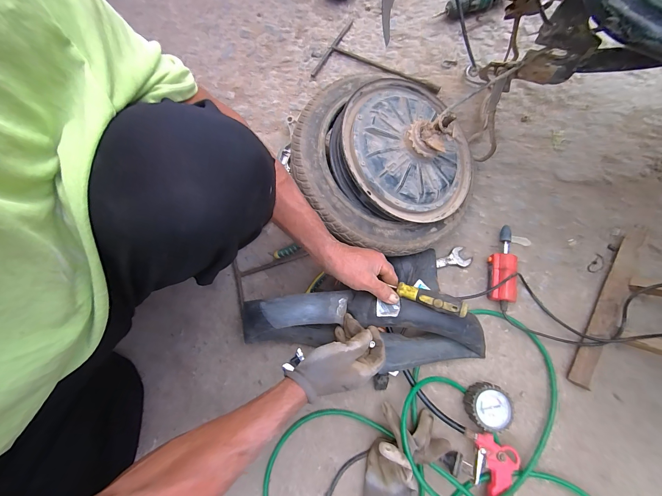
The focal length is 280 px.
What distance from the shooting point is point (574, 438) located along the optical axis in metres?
0.48

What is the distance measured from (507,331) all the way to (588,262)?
226mm

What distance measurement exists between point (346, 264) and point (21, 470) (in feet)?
1.26

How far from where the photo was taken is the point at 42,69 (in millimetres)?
168

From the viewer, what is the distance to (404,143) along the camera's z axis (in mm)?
449

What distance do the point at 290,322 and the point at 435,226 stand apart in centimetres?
29.1

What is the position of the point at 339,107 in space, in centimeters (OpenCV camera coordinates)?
(1.5, -24.6, 48.7)

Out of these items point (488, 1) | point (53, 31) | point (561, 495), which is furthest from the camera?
point (488, 1)

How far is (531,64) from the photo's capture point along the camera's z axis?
412mm

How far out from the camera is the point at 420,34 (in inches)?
27.39

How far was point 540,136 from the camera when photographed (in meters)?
0.62

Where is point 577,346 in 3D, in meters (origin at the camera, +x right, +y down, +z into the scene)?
(0.441, 0.176, 0.499)

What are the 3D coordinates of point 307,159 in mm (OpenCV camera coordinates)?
(-38, -144, 453)

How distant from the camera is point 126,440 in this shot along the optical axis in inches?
17.91

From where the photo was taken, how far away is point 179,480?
27.6cm

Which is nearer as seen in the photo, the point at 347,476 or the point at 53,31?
the point at 53,31

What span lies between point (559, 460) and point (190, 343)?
0.68 metres

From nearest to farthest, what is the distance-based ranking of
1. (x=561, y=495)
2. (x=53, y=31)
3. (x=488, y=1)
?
(x=53, y=31)
(x=561, y=495)
(x=488, y=1)

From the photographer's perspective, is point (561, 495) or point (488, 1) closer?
point (561, 495)

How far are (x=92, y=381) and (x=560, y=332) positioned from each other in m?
0.74

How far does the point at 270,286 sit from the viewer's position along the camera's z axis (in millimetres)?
563

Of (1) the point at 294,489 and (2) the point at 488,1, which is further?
(2) the point at 488,1

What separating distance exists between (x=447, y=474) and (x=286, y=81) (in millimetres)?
851
